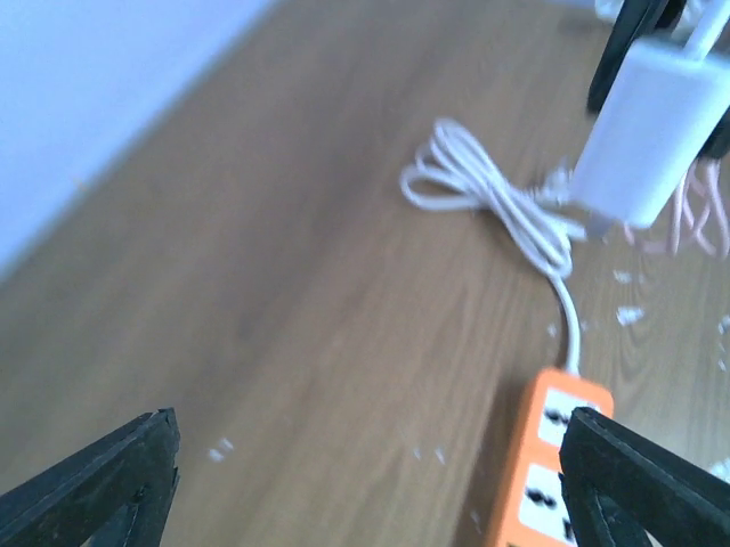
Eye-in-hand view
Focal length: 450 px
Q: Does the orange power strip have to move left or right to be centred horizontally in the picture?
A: left
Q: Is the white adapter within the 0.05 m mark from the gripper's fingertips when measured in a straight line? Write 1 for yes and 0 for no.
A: 0
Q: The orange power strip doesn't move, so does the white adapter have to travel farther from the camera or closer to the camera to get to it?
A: farther
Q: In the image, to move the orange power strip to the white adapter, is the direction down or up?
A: up
